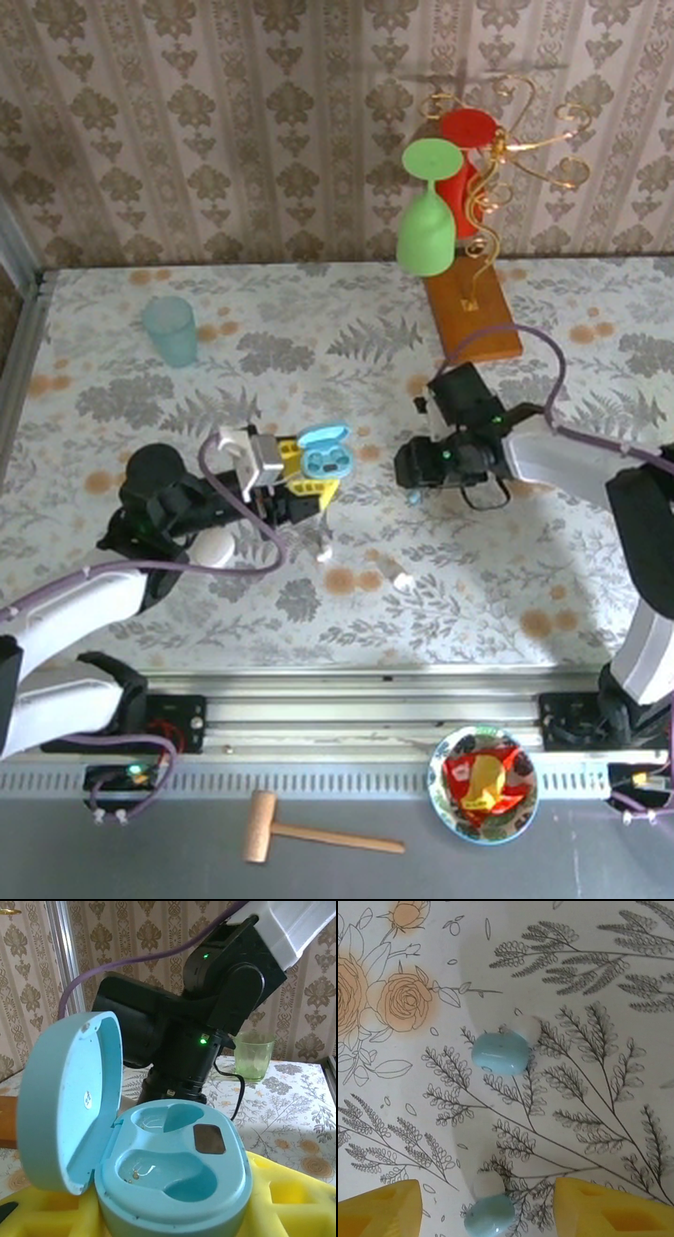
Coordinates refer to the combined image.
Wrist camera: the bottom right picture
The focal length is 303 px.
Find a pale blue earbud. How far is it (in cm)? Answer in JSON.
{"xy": [490, 1215], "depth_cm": 11.3}
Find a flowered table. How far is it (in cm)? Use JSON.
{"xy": [606, 1086], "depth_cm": 10.9}
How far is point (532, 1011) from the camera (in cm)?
11.6
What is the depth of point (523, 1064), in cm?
10.9
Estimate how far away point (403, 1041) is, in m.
0.136
